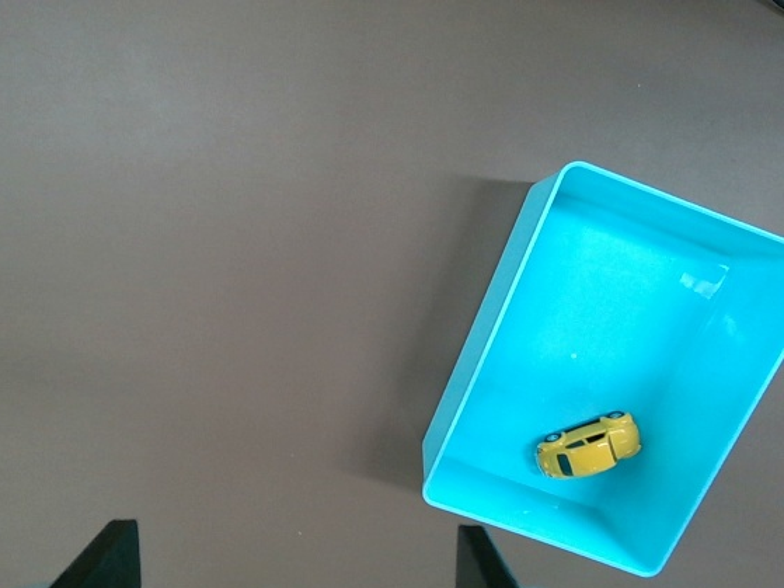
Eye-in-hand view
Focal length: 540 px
Edge to edge, how wide is the car at 585,449? (in centimetres) Return JSON.
=> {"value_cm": 5.0}
If you measured straight from the car at 585,449 to the turquoise bin at 633,301 with a ruler, what would you get? (in centimetres) Return JSON.
=> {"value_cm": 16.0}
Please report the distance between the lens and the turquoise bin at 633,301. (in centimetres) Return JSON.
=> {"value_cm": 55.2}
